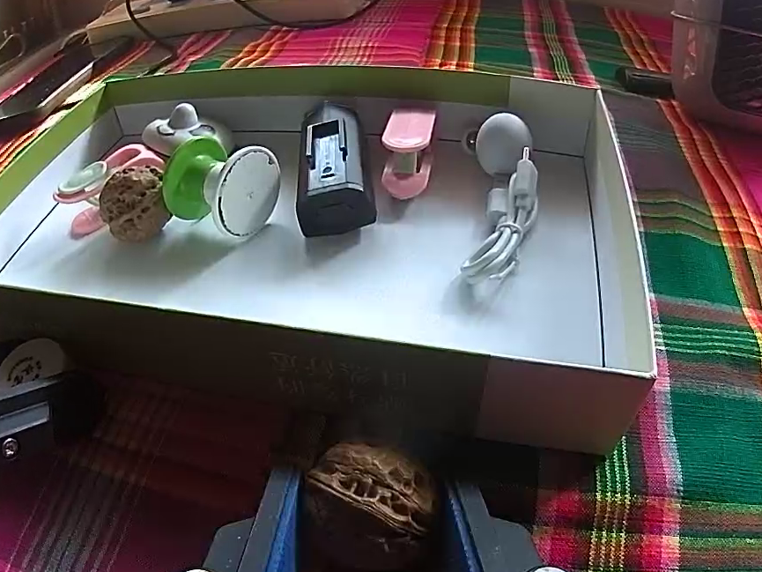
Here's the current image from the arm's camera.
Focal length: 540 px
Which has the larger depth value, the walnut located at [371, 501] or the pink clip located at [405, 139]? The farther one is the pink clip.
